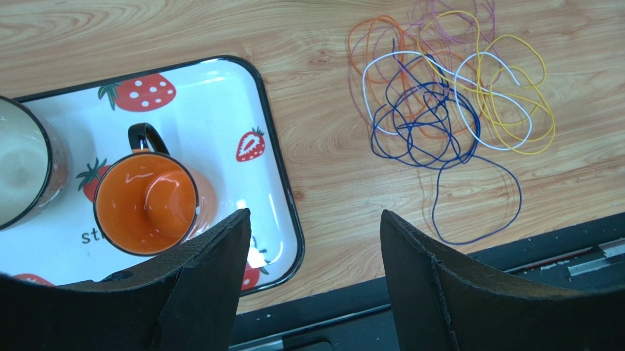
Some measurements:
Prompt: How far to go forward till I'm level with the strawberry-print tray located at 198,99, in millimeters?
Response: 221 millimeters ahead.

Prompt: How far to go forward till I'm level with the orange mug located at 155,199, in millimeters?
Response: 119 millimeters ahead.

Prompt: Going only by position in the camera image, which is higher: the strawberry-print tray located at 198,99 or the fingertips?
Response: In the camera image, the strawberry-print tray located at 198,99 appears higher than the fingertips.

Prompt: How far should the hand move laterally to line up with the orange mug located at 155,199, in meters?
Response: Probably 0.176 meters to the left.

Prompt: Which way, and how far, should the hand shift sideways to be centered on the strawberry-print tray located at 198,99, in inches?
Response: My estimate is 5.4 inches to the left.

